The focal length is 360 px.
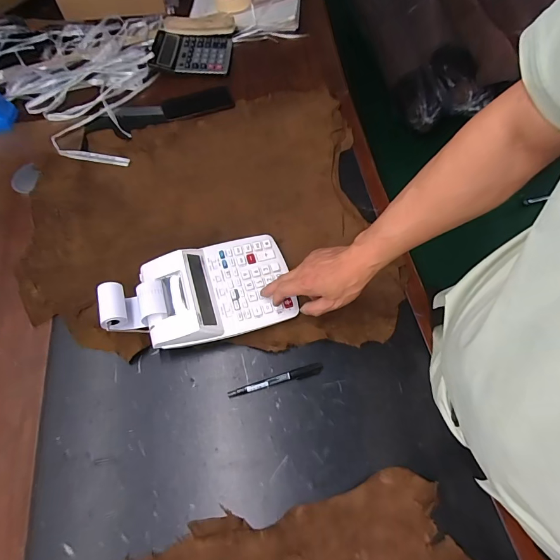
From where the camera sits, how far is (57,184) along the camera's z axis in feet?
2.40

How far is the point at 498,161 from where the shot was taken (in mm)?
346

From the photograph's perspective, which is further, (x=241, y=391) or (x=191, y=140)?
(x=191, y=140)

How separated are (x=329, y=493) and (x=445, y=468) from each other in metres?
0.16

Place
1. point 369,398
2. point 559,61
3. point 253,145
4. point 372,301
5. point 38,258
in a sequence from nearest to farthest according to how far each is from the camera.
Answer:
point 559,61
point 369,398
point 372,301
point 38,258
point 253,145

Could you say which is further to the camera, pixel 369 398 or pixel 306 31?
pixel 306 31

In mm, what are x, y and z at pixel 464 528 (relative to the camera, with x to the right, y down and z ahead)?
(239, 321, 469)

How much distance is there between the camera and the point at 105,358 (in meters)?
0.56

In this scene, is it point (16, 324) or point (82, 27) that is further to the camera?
point (82, 27)

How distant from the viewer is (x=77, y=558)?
43.5 cm

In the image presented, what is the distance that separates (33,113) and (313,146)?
2.240 feet

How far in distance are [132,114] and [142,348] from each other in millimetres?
581

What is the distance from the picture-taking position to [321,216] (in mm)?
672

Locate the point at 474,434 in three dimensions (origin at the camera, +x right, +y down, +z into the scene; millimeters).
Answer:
(181, 144, 337)

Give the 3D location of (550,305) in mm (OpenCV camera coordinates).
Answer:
(172, 16, 231)

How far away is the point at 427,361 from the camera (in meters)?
0.54

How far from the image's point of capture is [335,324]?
0.56 m

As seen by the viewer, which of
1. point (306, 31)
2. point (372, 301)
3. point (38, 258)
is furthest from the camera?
point (306, 31)

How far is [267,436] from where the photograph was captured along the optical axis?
497mm

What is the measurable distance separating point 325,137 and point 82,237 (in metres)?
0.54

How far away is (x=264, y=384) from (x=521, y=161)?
1.332 feet

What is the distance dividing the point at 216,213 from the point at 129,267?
0.601 ft

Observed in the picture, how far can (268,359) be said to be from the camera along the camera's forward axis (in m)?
0.55
